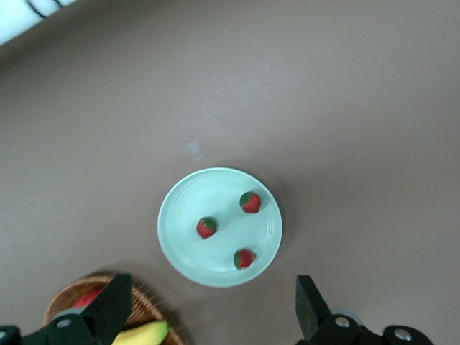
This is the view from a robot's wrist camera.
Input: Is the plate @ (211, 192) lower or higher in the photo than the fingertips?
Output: higher
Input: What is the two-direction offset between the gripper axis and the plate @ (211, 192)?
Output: left: 24 millimetres, then up: 10 millimetres
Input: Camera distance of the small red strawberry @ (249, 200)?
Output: 422 millimetres
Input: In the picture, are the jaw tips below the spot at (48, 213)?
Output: yes
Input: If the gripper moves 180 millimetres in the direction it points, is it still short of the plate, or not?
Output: yes
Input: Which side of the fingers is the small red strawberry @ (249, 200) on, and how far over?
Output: right: 36 millimetres
